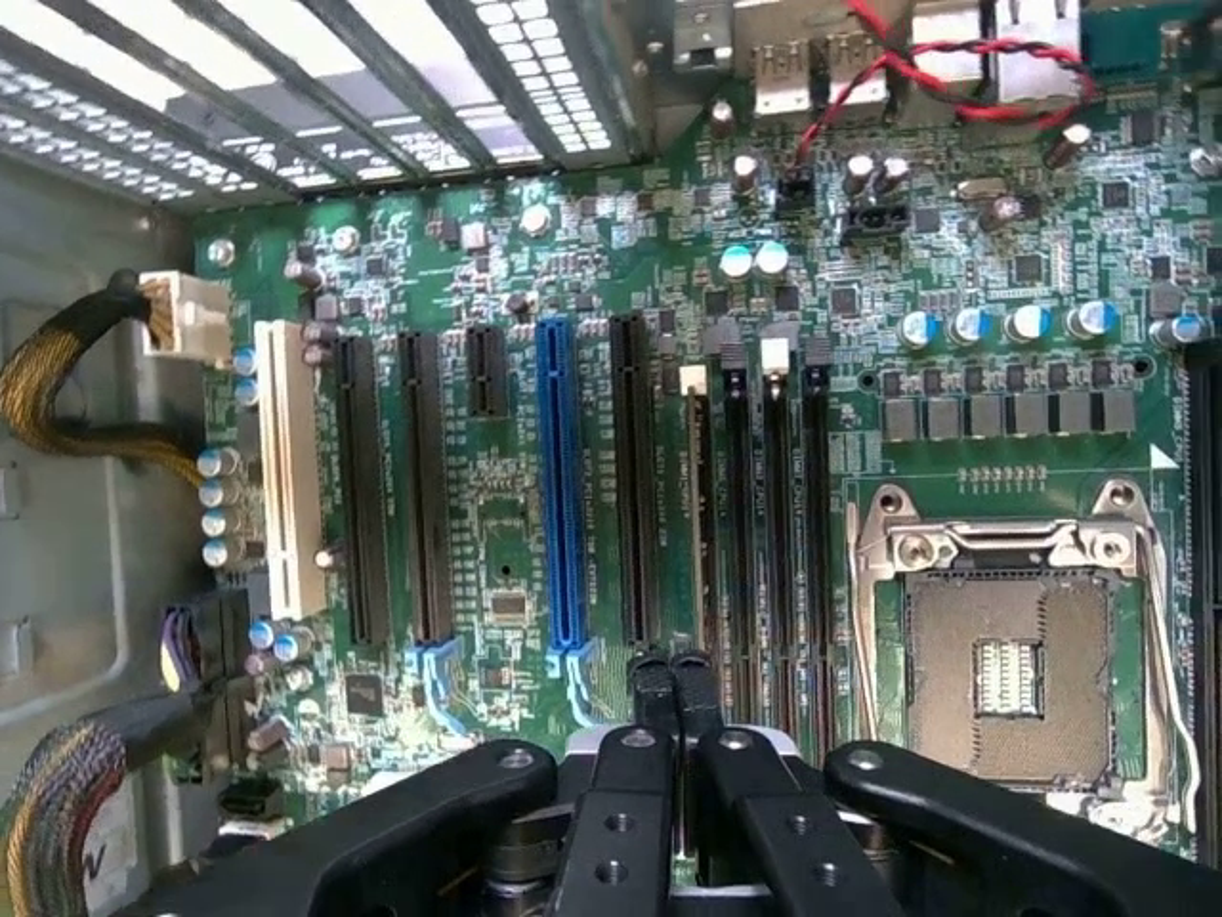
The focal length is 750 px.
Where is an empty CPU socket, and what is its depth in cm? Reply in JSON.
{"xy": [1005, 660], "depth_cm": 19.4}
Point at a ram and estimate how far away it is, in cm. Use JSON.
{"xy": [695, 497], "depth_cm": 20.6}
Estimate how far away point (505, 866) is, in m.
0.096
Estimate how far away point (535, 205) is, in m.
0.212
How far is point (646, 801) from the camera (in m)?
0.091
